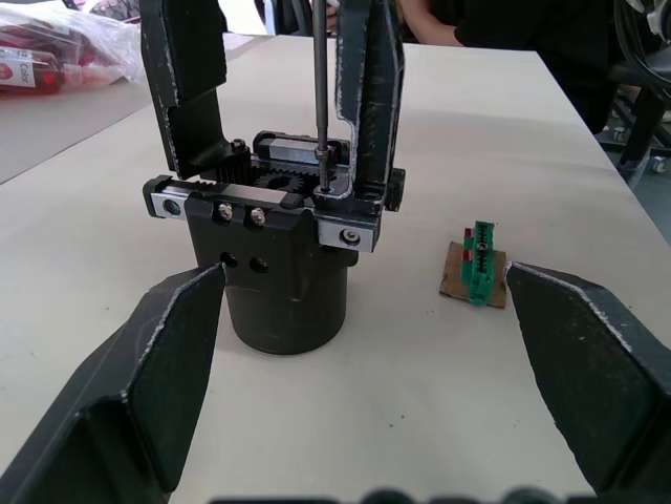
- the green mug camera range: Not in the image
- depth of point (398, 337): 166 millimeters
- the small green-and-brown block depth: 183 millimeters
